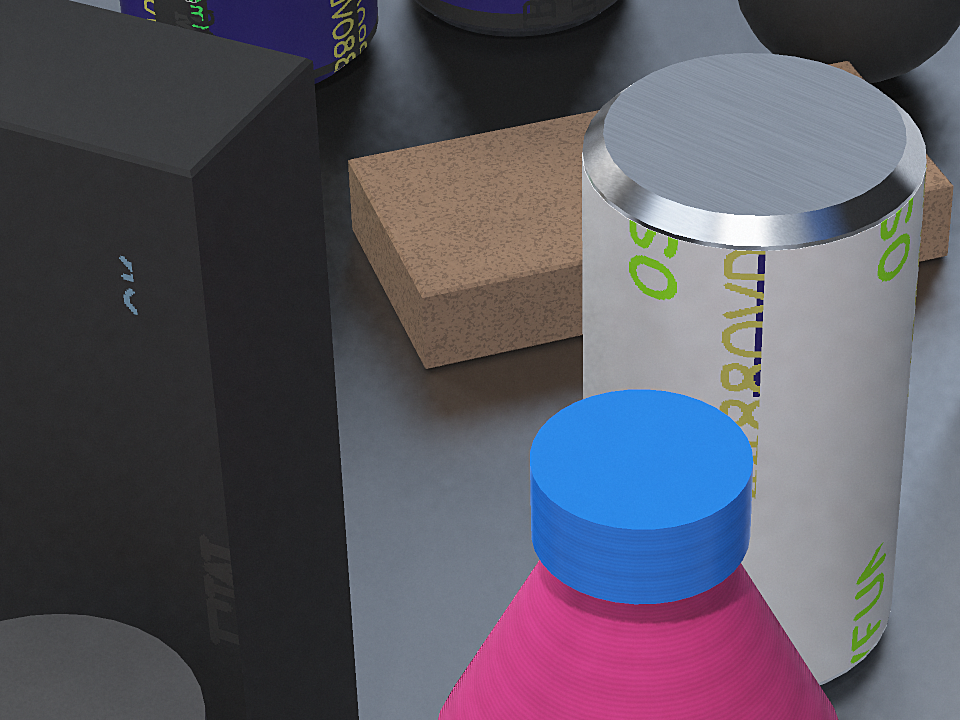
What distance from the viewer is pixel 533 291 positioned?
698 millimetres

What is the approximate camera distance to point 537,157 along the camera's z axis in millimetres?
734

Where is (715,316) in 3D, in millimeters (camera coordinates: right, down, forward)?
(44, -8, 545)

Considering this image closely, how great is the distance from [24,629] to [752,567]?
0.512ft

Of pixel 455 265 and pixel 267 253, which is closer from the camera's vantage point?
pixel 267 253

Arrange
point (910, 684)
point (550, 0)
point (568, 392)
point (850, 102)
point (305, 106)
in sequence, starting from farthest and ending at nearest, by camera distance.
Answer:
point (550, 0) > point (568, 392) > point (910, 684) > point (850, 102) > point (305, 106)

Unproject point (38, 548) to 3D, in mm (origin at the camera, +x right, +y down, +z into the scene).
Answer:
(-79, 34, 523)

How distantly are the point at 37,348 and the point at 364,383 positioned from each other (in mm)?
211

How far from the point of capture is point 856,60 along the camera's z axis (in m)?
0.771

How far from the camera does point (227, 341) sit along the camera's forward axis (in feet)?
1.569

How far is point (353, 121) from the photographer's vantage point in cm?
79.2

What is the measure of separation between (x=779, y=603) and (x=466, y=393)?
0.431 ft

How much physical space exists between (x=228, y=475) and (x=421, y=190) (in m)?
0.242

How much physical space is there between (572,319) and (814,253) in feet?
0.575

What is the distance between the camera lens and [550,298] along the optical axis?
0.701 m

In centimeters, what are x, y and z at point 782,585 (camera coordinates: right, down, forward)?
(6.1, 4.5, 58.4)

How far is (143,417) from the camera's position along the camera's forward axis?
49.0 cm

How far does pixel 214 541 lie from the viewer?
49.9 cm

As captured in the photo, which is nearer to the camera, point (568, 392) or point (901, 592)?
point (901, 592)

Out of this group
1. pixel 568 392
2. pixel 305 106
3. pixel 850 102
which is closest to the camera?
pixel 305 106

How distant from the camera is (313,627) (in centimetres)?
53.9

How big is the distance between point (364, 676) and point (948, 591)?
12.9 cm

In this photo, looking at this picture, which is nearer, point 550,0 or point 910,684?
point 910,684
